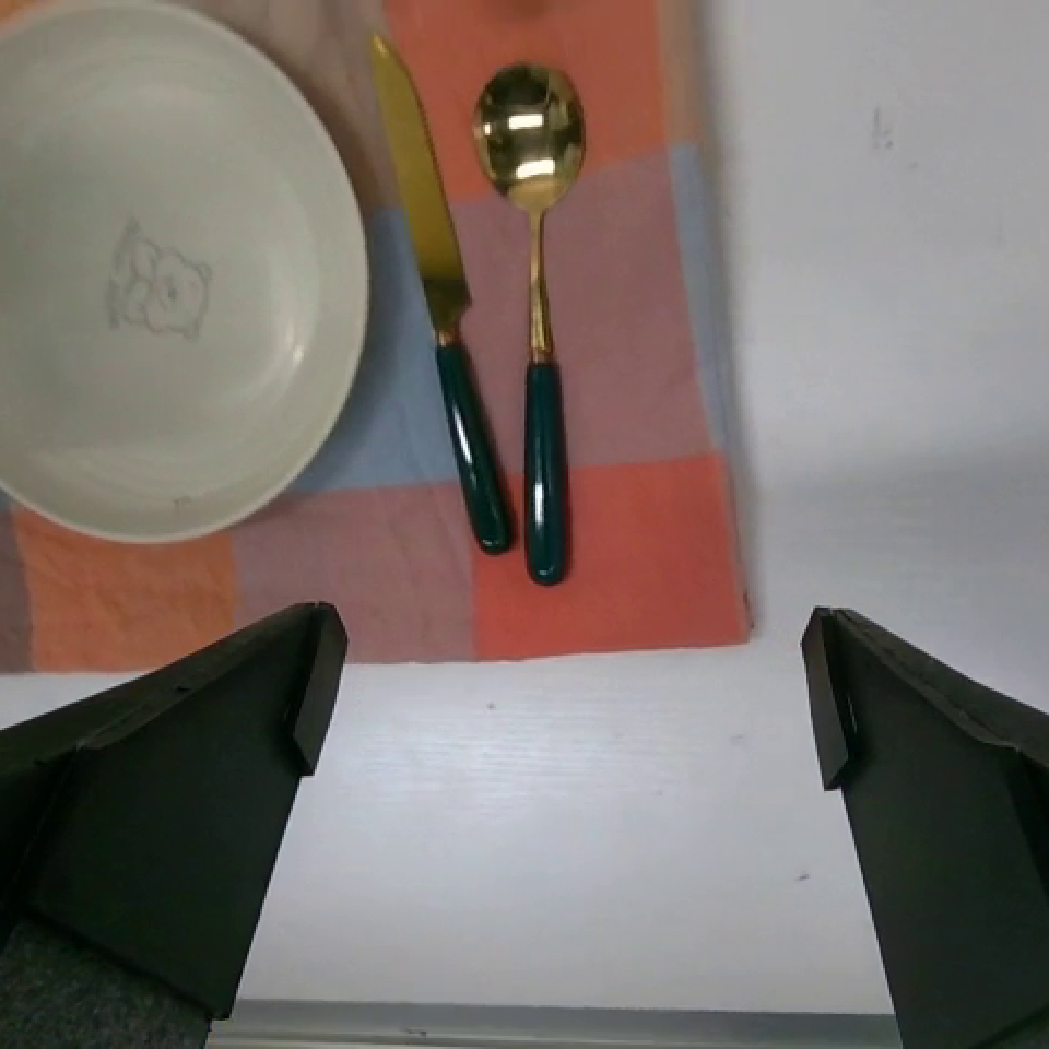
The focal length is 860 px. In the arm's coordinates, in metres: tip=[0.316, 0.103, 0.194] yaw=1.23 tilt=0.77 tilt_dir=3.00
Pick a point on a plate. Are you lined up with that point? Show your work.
Plate: at (125, 263)
Where the gripper would land if lowered vertically: (678, 515)
Offset right in the image ≈ -0.221 m
Offset up in the image ≈ 0.098 m
Image right, in the arm's axes = (cos(yaw), sin(yaw)) = (cos(1.23), sin(1.23)) = (0.334, 0.942)
Image up, in the arm's axes = (-sin(yaw), cos(yaw)) = (-0.942, 0.334)
Move = offset right × image right + offset up × image up = -0.221 × (0.334, 0.942) + 0.098 × (-0.942, 0.334) = (-0.166, -0.175) m
New position = tip + move = (0.316, 0.103) + (-0.166, -0.175) = (0.150, -0.072) m
Length of the move = √((-0.166)² + (-0.175)²) = 0.241 m
Lined up (within 0.02 m)? 0.241 ≥ 0.02, so no
